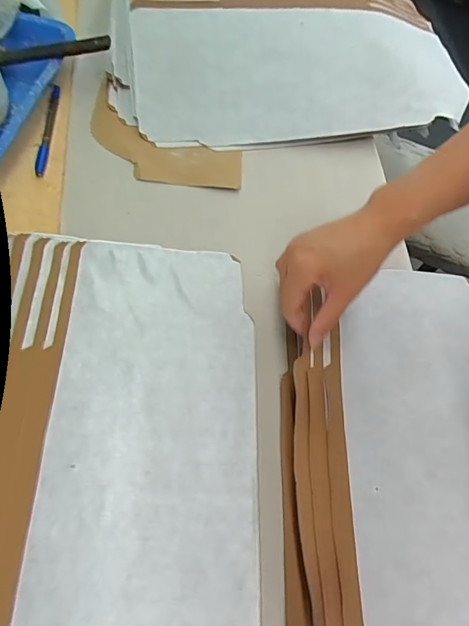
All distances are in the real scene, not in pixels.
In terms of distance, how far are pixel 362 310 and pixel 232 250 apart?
5.84 inches

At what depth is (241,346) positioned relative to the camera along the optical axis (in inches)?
16.22

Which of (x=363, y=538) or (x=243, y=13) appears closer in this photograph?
(x=363, y=538)

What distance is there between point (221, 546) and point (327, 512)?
0.09 metres

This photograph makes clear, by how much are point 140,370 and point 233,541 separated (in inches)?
6.40

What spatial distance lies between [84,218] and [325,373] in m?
0.30

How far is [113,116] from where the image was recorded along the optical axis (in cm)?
52.9

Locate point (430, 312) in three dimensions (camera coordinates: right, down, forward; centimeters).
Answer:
(19.8, 0.0, 43.3)

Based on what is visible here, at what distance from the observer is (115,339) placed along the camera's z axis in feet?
1.31

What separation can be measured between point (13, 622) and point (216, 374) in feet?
0.76

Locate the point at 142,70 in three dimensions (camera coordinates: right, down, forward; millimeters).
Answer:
(-109, -289, 511)

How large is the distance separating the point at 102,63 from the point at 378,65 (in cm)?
34.8

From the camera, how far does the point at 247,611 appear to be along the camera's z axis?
1.049 feet

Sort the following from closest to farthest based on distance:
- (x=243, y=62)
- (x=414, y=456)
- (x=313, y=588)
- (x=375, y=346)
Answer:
1. (x=313, y=588)
2. (x=414, y=456)
3. (x=375, y=346)
4. (x=243, y=62)

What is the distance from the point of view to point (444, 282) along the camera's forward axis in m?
0.45

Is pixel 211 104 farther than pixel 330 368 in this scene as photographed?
Yes

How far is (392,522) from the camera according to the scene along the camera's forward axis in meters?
0.34

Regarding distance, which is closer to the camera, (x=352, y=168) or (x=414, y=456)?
(x=414, y=456)

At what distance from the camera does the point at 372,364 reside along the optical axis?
401 millimetres

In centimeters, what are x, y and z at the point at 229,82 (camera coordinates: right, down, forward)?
(-0.6, -27.9, 52.2)

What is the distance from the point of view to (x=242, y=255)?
462 millimetres

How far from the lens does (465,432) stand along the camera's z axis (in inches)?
15.09

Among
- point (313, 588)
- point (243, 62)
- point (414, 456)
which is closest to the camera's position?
point (313, 588)
